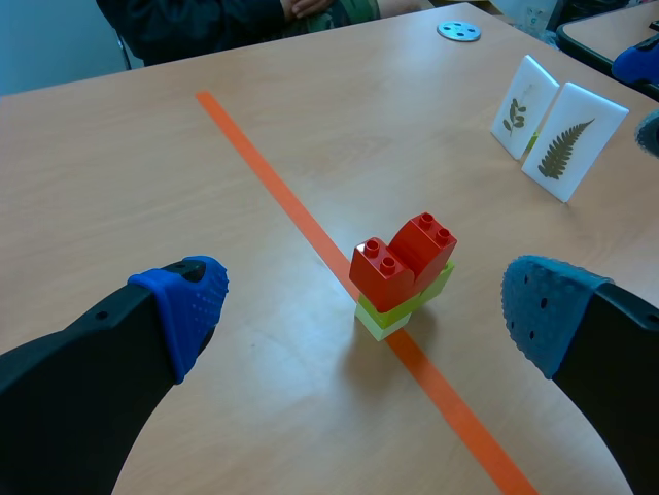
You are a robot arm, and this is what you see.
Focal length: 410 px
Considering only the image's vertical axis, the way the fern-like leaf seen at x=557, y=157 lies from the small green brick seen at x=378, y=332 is up.
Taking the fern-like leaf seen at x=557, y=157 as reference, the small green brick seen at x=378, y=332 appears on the left side in the photo.
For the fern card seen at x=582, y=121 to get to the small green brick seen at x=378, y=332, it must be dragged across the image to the left.
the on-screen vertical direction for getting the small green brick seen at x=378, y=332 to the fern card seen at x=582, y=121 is up
